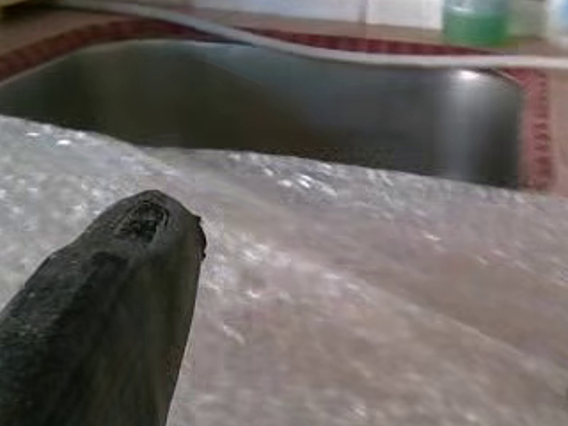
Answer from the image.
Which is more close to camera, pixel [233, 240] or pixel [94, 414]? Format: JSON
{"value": "pixel [94, 414]"}
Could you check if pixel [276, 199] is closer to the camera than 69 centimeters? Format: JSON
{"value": true}
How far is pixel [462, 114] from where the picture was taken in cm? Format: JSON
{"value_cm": 61.1}
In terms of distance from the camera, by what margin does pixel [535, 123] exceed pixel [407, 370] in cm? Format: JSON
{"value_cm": 26.0}
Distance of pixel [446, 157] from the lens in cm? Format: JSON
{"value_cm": 64.0}
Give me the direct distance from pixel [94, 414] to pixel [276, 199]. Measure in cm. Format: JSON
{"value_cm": 22.5}
